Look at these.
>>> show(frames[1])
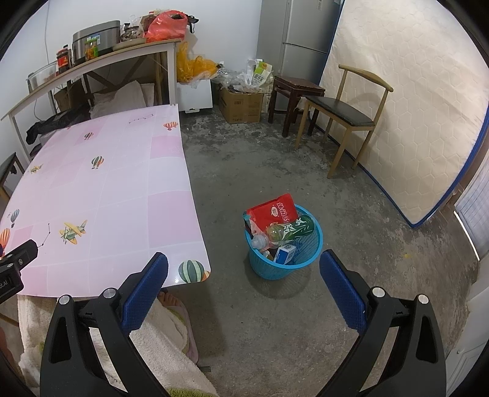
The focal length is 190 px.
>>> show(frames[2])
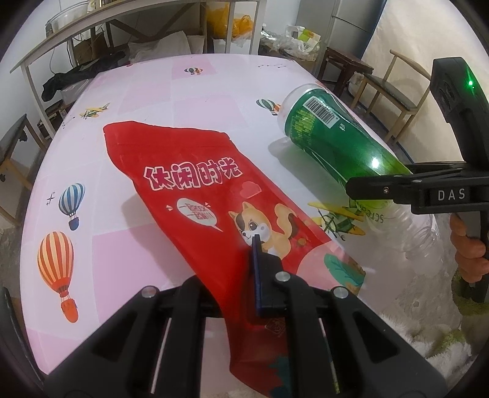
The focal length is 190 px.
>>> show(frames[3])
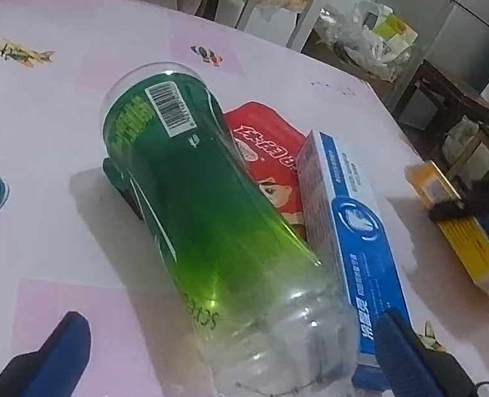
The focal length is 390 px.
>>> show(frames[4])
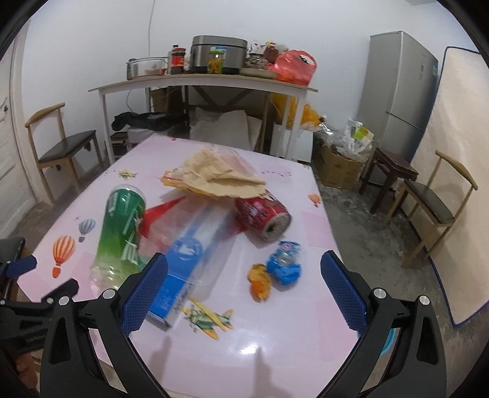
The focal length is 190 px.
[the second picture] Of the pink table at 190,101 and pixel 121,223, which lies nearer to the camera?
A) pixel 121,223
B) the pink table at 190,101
A

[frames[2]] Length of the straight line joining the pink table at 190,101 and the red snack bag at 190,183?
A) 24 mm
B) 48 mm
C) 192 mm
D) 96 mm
C

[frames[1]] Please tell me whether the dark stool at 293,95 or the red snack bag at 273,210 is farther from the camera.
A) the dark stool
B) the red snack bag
A

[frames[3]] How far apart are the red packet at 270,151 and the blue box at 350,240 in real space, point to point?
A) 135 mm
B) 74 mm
A

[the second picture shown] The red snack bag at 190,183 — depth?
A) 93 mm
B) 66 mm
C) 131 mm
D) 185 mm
C

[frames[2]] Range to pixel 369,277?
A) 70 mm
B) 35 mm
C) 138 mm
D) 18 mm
C

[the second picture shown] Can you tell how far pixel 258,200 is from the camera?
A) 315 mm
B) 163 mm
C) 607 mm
B

